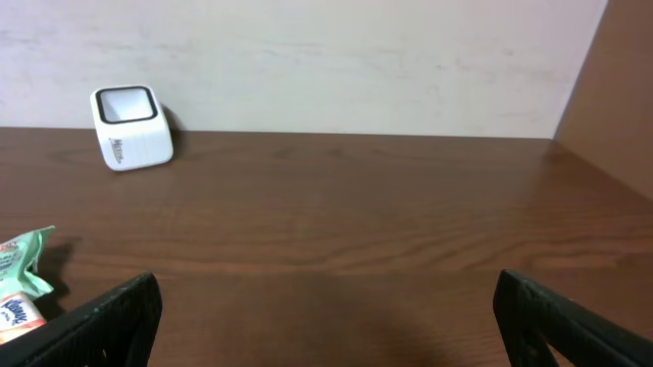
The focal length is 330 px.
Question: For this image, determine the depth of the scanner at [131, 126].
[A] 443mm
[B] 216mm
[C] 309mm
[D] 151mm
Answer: A

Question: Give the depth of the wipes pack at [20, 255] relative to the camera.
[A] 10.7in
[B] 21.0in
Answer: A

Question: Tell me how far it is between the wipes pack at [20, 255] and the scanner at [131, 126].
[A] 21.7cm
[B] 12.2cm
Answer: A

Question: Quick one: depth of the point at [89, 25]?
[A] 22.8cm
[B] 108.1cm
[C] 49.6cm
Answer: C

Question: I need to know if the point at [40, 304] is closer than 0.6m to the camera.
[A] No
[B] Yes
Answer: B

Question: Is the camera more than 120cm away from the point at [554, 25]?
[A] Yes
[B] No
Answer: B

